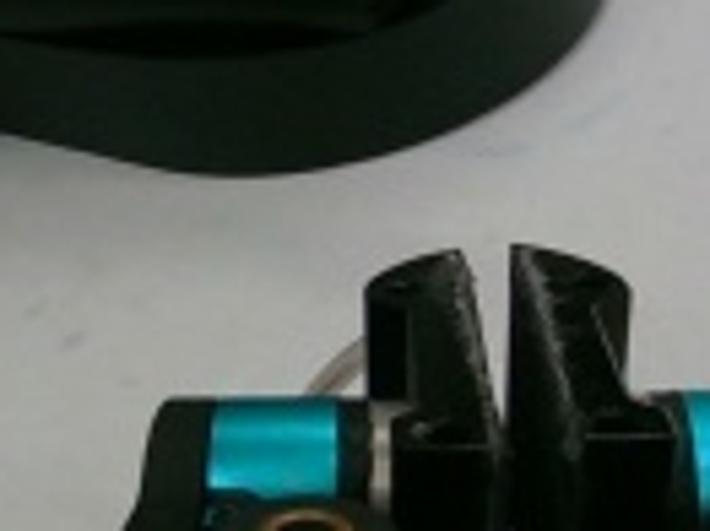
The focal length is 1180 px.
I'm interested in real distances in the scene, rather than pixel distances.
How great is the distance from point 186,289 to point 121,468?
47mm

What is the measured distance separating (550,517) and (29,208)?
8.15 inches

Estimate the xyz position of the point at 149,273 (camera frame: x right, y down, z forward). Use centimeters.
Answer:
(-4.2, 0.2, 24.8)

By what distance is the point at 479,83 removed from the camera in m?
0.260

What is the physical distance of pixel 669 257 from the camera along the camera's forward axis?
22.4 centimetres

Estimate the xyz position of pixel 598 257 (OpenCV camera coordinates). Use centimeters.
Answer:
(4.7, -0.1, 22.7)

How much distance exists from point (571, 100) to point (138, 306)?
10.6cm

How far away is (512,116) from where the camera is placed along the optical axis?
0.874ft

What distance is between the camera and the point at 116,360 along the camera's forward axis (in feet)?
0.753

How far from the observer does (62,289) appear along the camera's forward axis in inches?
9.79

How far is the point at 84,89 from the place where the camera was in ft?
0.880

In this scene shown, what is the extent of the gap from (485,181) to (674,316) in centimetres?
5.6

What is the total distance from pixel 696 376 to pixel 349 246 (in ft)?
0.251

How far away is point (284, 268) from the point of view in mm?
241

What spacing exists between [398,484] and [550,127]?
0.611 ft

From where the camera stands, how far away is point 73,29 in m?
0.267

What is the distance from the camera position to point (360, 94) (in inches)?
9.89

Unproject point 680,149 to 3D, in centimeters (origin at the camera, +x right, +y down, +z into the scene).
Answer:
(6.8, -2.4, 24.8)
